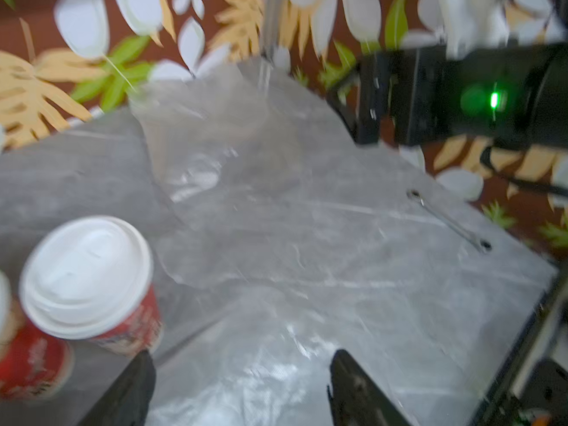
the plastic carrier bags at (196, 143) depth estimate:
44.8 cm
the plastic carrier bags at (196, 143) sideways correction:
left by 6.9 cm
